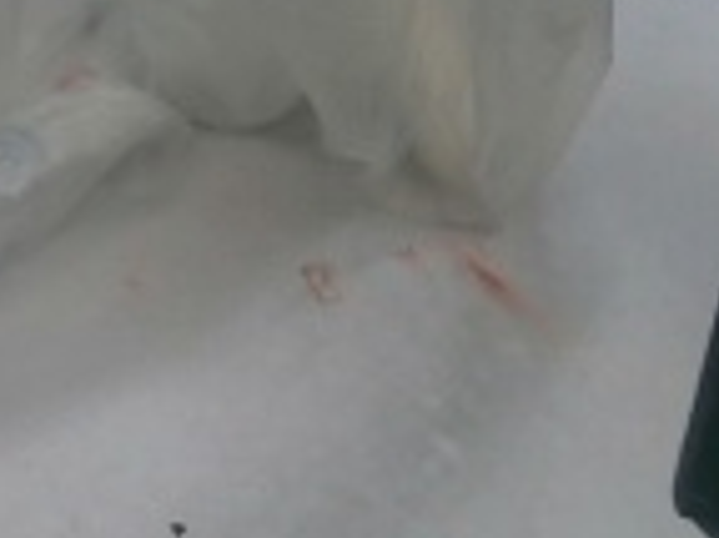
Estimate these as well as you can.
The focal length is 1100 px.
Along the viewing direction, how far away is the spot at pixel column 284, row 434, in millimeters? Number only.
231
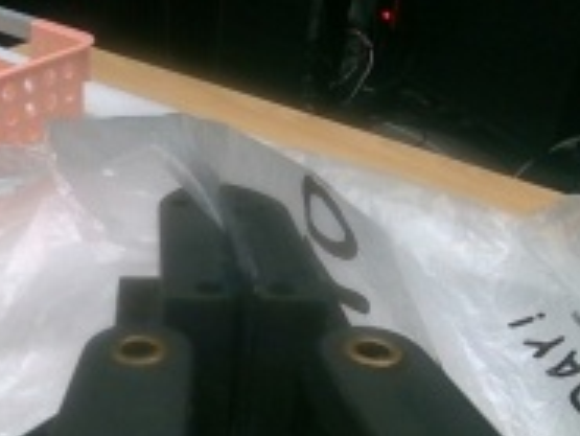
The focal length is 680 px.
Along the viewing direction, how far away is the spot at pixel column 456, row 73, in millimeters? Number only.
1879
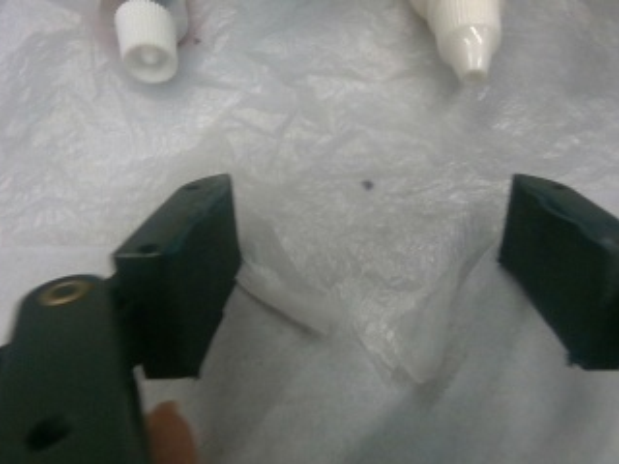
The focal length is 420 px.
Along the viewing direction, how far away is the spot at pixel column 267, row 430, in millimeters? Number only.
87
